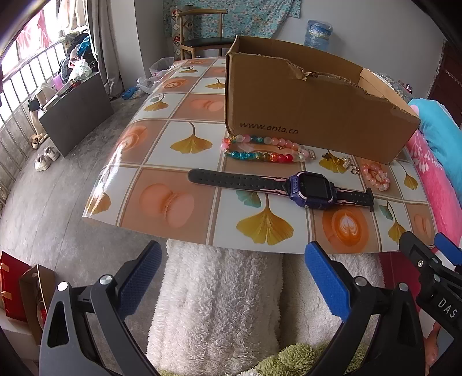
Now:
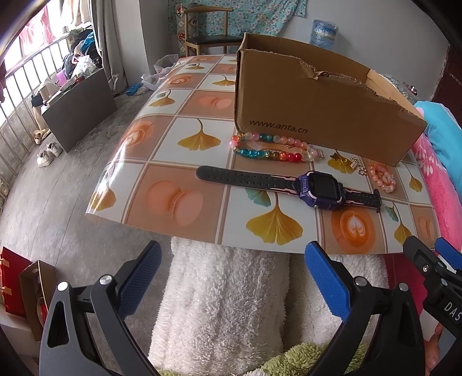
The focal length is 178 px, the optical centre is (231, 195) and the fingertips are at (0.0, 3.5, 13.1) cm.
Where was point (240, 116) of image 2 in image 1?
[231, 119]
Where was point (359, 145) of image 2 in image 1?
[351, 144]
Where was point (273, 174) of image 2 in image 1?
[264, 175]
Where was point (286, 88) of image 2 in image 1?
[275, 90]
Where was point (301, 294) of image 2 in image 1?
[295, 294]
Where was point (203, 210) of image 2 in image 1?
[195, 212]
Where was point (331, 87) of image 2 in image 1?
[320, 87]
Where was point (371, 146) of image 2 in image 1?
[364, 145]
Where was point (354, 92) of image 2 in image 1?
[344, 91]
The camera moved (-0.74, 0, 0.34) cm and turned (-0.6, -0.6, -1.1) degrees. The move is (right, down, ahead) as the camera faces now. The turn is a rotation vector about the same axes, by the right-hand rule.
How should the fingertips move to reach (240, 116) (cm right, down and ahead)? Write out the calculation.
Same point in image 1: (231, 119)
Lens distortion: small
Without the rotation = (231, 119) rotated by (0.6, 0.6, 1.1) degrees = (234, 117)
Parallax in x = 234 - 240 = -6 px, too small to triangulate
Depth ≈ 20.4 cm
Right of the camera ≈ 1.1 cm
Down from the camera ≈ -9.7 cm
Offset = (right, down, depth) - fingertips = (1.1, -9.7, 20.4) - (0.0, 3.5, 13.1) = (1.1, -13.2, 7.3) cm
If I closed now, would that point be between the fingertips? no
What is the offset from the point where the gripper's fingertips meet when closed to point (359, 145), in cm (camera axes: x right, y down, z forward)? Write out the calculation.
Same point in image 1: (351, 144)
Lens distortion: too large to triangulate
Depth ≈ 20.3 cm
Right of the camera ≈ 18.6 cm
Down from the camera ≈ -7.3 cm
Offset = (right, down, depth) - fingertips = (18.6, -7.3, 20.3) - (0.0, 3.5, 13.1) = (18.6, -10.8, 7.2) cm
If I closed now, would that point be between the fingertips? no
